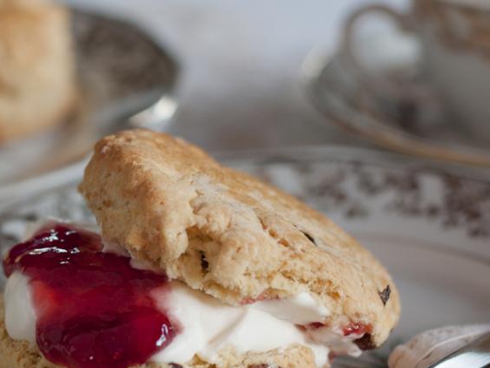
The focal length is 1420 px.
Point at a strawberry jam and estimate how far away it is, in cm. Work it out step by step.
Position in the image: (91, 303)
Endpoints: (28, 240), (146, 360)
Apparent span = √((146 - 28)² + (360 - 240)²) = 168 px
Physical span ≈ 3.3 cm
Depth = focal length × physical span / apparent span = 1420 × 3.3 / 168 = 27.9 cm
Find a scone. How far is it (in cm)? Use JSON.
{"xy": [182, 308], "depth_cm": 27.5}
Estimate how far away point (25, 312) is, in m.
0.285
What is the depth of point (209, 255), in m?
0.270
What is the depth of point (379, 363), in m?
0.308
